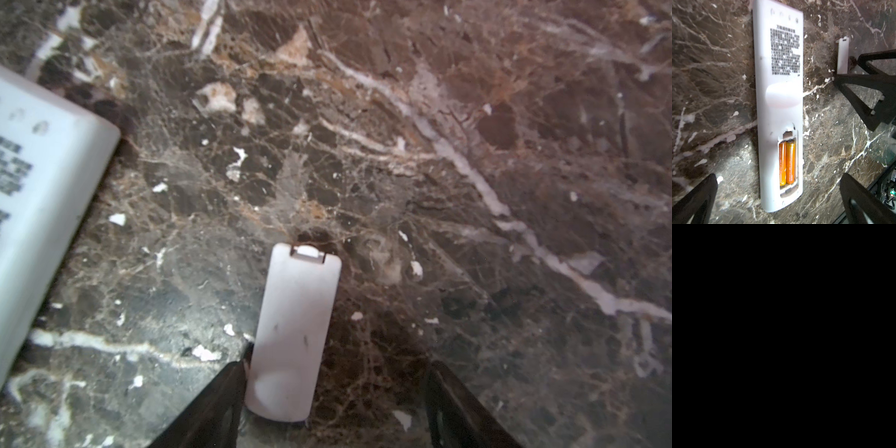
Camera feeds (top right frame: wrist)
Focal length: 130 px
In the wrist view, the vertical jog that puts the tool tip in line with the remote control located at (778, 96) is 4.6 cm up.
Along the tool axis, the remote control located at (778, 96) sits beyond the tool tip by 4.3 cm.
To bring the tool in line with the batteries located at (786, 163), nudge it right.
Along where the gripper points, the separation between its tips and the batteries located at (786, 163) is 3.0 cm.
